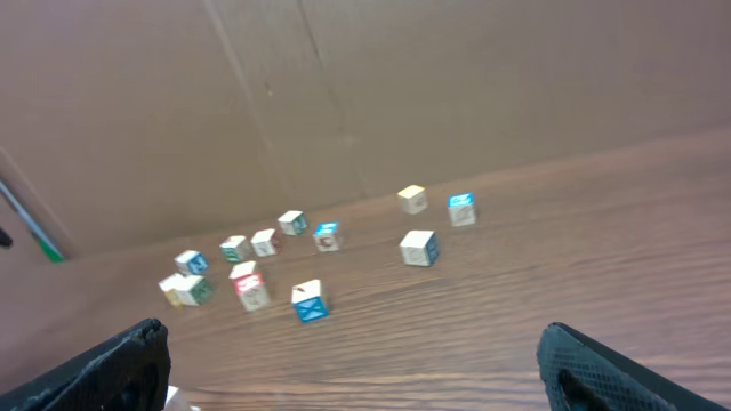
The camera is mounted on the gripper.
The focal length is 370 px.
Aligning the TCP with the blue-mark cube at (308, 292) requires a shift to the left.
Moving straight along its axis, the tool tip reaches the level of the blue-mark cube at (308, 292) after 10.1 inches.
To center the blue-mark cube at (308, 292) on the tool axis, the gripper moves 2.4 inches to the left and 7.3 inches down.
